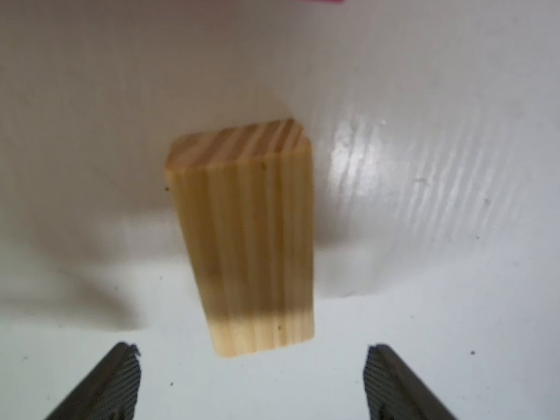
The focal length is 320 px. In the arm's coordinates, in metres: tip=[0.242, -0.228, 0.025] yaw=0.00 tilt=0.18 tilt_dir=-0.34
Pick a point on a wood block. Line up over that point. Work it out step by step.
Wood block: pixel (237, 173)
Spot straight below the gripper: (247, 318)
Error right in the picture ≈ -0.003 m
Error up in the picture ≈ 0.061 m
Picture right, in the arm's axes = (cos(yaw), sin(yaw)) = (cos(0.00), sin(0.00)) = (1.000, 0.000)
Picture up, in the arm's axes = (-sin(yaw), cos(yaw)) = (0.000, 1.000)
Move = error right · picture right + error up · picture up = -0.003 · (1.000, 0.000) + 0.061 · (0.000, 1.000) = (-0.003, 0.061) m
New position = tip + move = (0.242, -0.228) + (-0.003, 0.061) = (0.239, -0.167) m
Length of the move = √((-0.003)² + 0.061²) = 0.061 m
Lined up before the move (within 0.02 m)? 0.061 ≥ 0.02, so no
